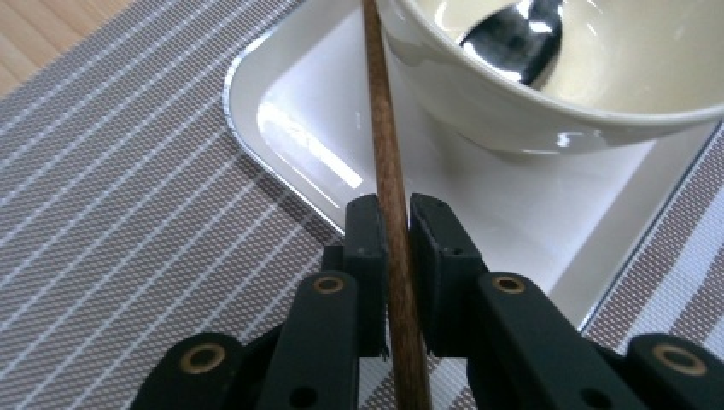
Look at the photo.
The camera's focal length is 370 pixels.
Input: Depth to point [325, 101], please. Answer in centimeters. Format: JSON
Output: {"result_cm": 15.2}
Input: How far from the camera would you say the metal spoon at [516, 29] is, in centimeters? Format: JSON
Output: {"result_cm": 12.7}
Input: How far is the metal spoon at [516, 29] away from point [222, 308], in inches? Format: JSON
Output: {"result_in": 5.6}
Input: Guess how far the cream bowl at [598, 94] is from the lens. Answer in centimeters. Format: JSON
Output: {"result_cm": 14.7}
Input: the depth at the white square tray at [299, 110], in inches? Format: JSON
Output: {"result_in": 5.9}
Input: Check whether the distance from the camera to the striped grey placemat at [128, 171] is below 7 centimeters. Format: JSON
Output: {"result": false}
